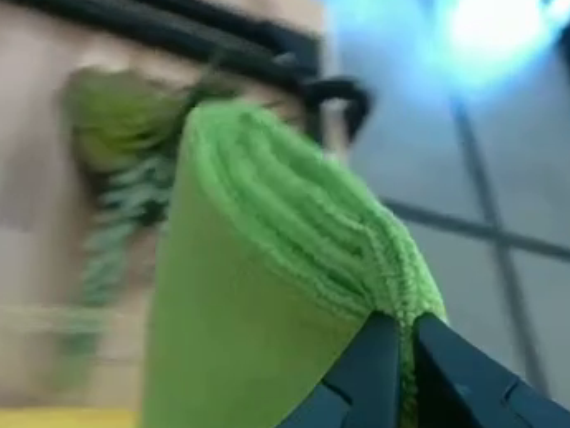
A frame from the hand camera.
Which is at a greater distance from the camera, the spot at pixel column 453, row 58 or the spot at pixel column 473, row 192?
spot at pixel column 453, row 58
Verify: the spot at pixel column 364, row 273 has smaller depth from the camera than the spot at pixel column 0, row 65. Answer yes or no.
yes
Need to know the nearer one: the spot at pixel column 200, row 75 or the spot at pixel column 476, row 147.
spot at pixel column 200, row 75
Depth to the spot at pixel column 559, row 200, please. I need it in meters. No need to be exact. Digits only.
2.3
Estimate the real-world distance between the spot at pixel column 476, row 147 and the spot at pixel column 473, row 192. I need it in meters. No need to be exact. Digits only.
0.3
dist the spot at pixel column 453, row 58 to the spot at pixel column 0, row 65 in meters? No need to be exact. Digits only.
2.6
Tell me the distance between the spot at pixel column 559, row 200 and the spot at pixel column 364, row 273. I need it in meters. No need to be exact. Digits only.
2.5
